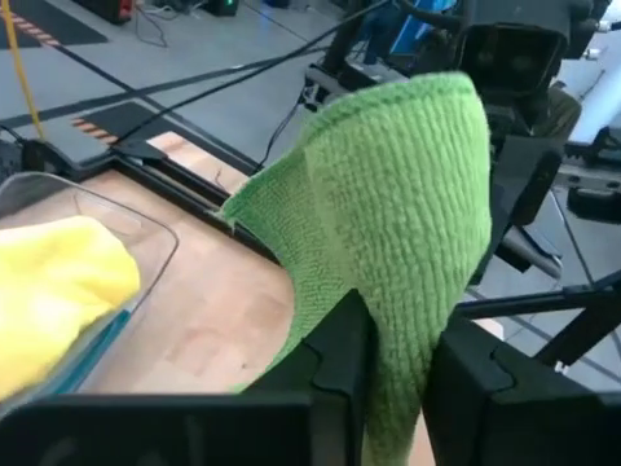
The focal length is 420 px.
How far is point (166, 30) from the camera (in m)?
3.65
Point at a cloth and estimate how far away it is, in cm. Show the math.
Pixel: (387, 181)
Edge pixels: (334, 101), (421, 401)
Size in the image = sqrt((421 - 334)**2 + (401 - 101)**2) = 312 px
Actual size ~ 6.7 cm
Depth = focal length * actual size / size in the image = 420 * 6.7 / 312 = 9.0 cm
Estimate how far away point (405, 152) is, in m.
0.09
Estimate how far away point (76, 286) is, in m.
0.36
